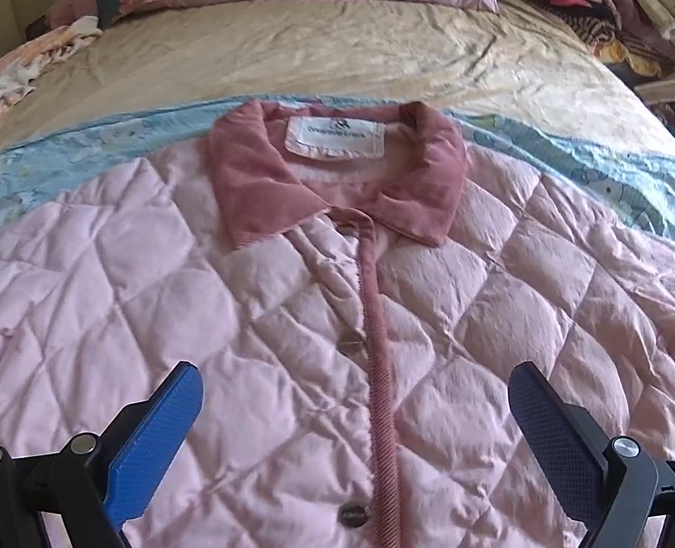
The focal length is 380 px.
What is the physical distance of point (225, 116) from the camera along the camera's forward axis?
32.3 cm

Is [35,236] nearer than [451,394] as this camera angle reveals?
No

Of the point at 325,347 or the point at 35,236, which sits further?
the point at 35,236

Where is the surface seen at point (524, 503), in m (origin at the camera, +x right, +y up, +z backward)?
(0.097, -0.123, -0.152)

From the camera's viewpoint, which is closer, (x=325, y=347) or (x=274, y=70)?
(x=325, y=347)

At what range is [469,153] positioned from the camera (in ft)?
1.075

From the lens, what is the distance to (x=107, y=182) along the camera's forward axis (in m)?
0.289

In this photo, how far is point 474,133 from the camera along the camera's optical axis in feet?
1.291

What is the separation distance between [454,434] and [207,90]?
0.499m

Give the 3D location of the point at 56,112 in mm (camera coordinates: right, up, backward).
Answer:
(-479, 267, -455)

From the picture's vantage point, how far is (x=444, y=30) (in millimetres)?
656

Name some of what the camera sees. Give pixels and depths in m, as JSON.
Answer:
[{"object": "pink quilted jacket", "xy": [292, 334], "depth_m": 0.222}, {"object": "beige bed", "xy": [328, 54], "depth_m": 0.534}]

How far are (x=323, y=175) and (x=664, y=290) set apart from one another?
12.48 inches

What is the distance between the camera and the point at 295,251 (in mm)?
258

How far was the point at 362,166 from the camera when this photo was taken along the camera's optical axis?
31.6 cm

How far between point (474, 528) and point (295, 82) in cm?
51.7

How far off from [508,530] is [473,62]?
0.669m

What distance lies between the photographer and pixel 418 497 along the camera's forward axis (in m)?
0.161
